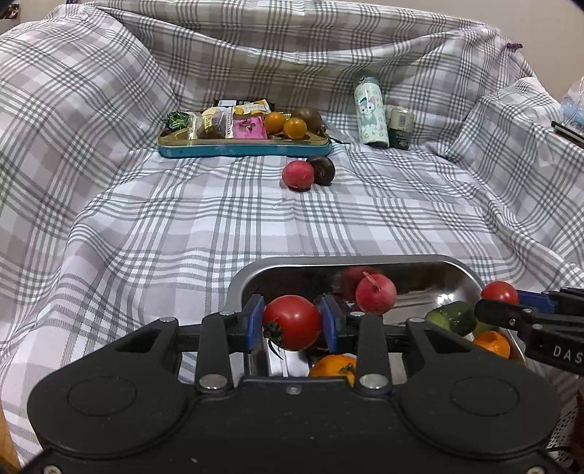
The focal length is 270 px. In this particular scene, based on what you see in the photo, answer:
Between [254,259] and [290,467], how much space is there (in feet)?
0.697

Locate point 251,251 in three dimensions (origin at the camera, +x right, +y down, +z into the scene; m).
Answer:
(-0.041, 0.013, 0.252)

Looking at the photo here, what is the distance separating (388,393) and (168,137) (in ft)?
1.509

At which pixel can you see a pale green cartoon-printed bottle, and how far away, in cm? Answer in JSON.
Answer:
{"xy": [371, 111], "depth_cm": 51.9}

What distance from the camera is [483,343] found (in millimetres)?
178

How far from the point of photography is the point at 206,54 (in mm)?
451

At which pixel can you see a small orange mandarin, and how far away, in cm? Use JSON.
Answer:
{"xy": [334, 367], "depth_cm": 15.8}

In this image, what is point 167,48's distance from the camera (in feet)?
1.425

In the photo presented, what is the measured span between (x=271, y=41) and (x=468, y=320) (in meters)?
0.618

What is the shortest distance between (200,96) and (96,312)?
21.64 inches

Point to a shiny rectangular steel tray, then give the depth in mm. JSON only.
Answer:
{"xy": [328, 261], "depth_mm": 234}

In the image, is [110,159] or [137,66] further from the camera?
[137,66]

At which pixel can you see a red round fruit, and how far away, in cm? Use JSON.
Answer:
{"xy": [298, 174], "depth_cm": 33.4}

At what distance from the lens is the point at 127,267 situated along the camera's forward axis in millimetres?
209

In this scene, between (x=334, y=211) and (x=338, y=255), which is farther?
(x=334, y=211)

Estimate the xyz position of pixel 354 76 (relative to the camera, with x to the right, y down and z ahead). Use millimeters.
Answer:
(137, -373, 538)

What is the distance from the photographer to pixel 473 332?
20.3cm

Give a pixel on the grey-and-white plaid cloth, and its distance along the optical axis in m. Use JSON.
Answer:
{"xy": [182, 218], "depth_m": 0.276}

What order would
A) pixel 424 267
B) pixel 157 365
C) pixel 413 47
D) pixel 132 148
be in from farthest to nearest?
pixel 413 47 → pixel 132 148 → pixel 424 267 → pixel 157 365

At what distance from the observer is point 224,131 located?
39.9cm

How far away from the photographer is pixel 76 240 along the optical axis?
172 millimetres

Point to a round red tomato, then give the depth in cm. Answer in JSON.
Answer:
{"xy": [292, 323], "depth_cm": 13.2}

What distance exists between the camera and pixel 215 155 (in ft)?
1.346
